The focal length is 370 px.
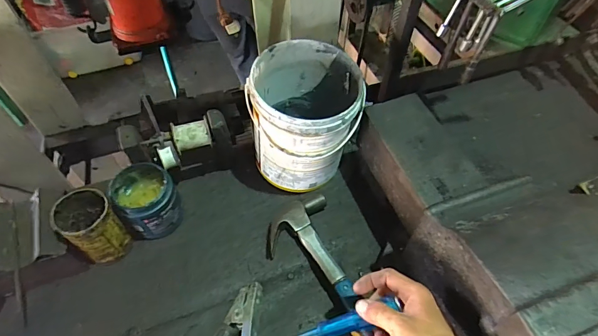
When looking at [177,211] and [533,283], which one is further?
[177,211]

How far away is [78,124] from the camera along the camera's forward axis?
3.520 feet

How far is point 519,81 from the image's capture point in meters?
0.864

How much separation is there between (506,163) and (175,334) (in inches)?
26.04

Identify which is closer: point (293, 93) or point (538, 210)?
point (538, 210)

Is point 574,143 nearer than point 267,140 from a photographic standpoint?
No

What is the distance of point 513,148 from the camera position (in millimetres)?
737

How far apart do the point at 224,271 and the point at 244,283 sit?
0.040 metres

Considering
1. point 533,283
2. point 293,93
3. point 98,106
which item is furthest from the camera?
point 98,106

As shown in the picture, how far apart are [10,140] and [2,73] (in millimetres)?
323

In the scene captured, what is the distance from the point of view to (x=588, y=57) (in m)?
0.799

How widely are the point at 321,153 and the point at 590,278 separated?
14.10 inches

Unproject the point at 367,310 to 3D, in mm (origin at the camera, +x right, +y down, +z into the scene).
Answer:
(76, 160, 412)

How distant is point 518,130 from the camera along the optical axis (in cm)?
76.9

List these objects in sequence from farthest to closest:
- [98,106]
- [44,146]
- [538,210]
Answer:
[98,106] > [44,146] > [538,210]

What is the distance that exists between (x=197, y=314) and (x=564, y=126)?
792 millimetres

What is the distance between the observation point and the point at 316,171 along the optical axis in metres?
0.630

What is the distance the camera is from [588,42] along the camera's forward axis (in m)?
0.762

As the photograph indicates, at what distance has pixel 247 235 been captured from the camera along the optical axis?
0.621 metres

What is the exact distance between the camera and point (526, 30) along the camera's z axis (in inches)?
37.18

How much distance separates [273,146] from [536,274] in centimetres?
38.6

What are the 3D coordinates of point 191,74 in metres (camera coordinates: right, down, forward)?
(-0.666, -0.576, 2.270)

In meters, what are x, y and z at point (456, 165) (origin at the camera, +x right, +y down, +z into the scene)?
(0.222, -0.003, 0.518)
